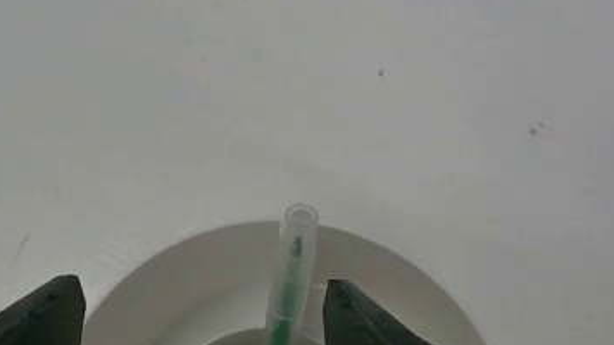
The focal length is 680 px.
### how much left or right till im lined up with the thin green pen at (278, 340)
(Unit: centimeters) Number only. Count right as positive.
2.1

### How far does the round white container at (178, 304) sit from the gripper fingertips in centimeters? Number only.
9.8

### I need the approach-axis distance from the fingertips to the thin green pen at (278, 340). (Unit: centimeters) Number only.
1.6

